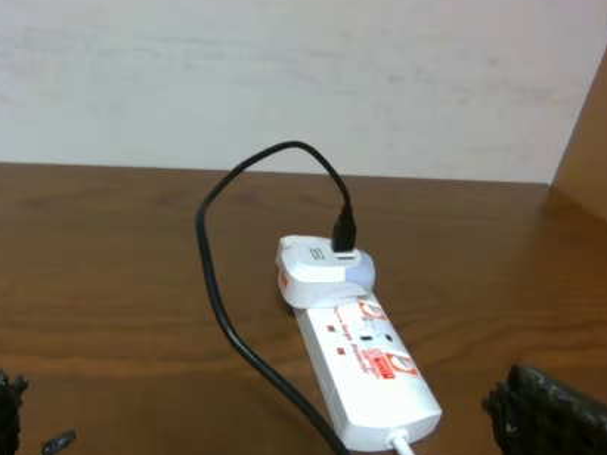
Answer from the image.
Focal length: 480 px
Prompt: Left or right of the gripper: the white adapter at pixel [384, 406]?
Response: Right.

Prompt: How far does the arm still need to advance before the fingertips are even with the white adapter at pixel [384, 406]? I need it in millimeters.
Response: 146 mm.

